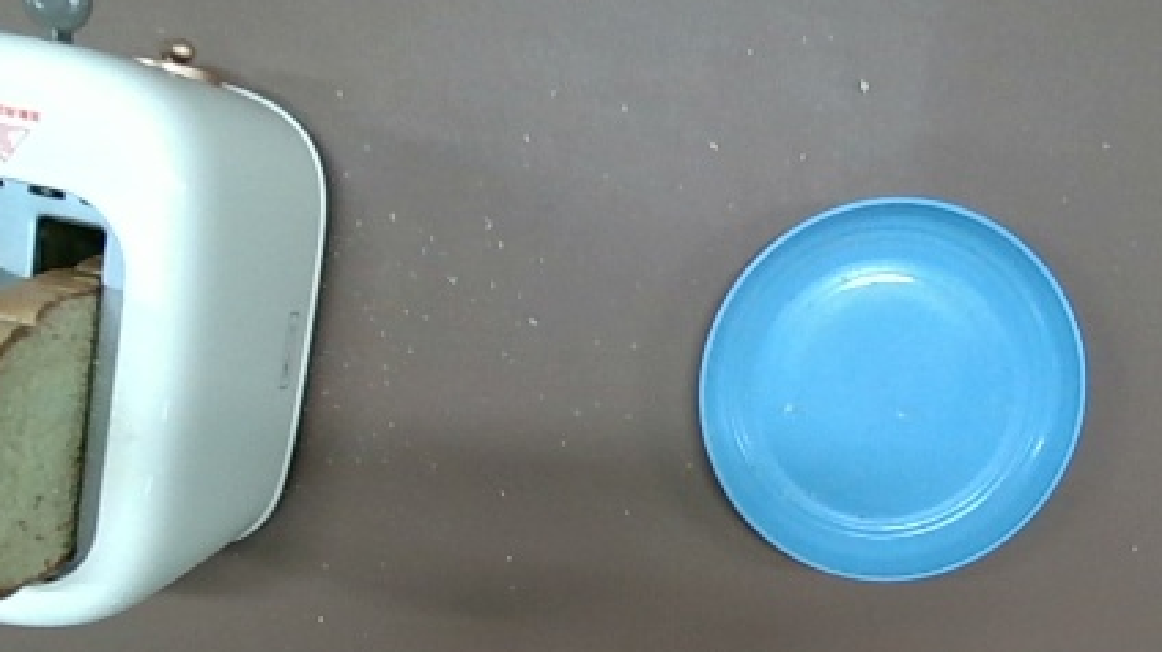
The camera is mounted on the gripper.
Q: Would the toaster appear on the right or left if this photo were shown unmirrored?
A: left
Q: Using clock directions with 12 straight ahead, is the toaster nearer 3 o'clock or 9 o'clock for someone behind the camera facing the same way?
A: 9 o'clock
